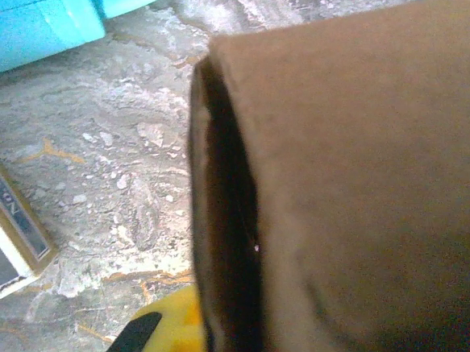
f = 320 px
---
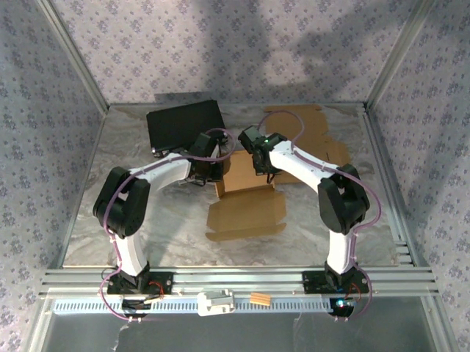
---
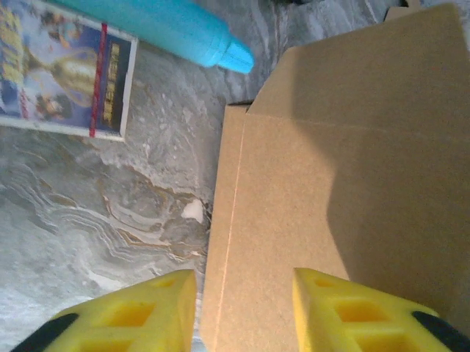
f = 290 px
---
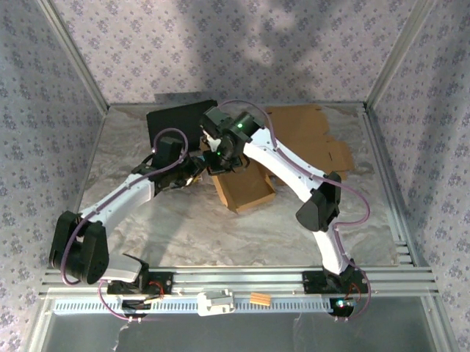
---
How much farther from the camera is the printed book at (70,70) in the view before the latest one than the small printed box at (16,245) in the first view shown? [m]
0.048
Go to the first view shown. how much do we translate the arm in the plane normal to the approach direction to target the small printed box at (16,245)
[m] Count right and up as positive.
-0.076, 0.008
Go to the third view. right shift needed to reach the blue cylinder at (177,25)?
No
